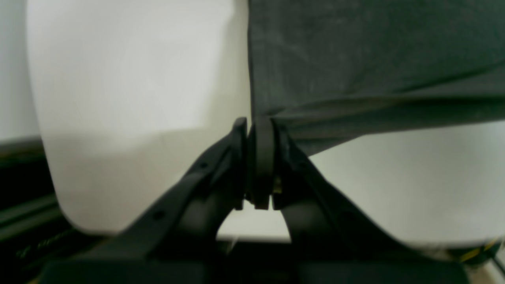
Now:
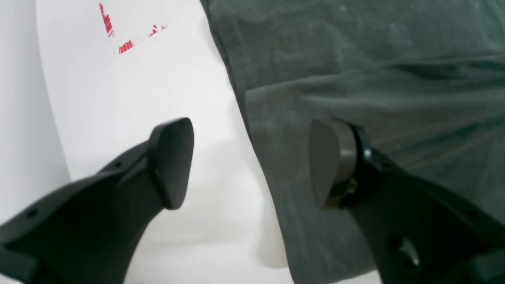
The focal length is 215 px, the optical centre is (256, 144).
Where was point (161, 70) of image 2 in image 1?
out of view
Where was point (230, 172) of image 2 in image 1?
[192, 11]
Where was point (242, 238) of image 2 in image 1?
[197, 87]
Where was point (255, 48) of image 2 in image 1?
out of view
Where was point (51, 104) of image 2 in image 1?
out of view
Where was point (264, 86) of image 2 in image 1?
out of view
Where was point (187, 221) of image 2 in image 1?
[143, 74]
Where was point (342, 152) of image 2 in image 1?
moved
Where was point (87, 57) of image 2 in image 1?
out of view
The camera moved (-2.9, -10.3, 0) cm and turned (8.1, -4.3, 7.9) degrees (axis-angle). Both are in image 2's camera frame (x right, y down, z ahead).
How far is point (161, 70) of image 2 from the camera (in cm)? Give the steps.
Match in image 1: out of view, so can't triangulate
Depth ~ 21.7 cm
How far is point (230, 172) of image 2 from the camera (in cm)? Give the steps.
Match in image 1: (192, 11)
Lens distortion: small
Corrected for the turn = (192, 11) rotated by (-8.1, 4.3, -7.9) degrees = (199, 60)
Shift in y = 60 - 172 = -112 px
Pixels from centre = 60 - 144 = -84 px
Depth = (focal length * move down - pixels from centre * move ahead) / shift = (215 * (-10.3) - (-84) * 0) / (-112) = (-2214.5 - 0) / (-112) = -2214.5 / (-112) = 19.8 cm
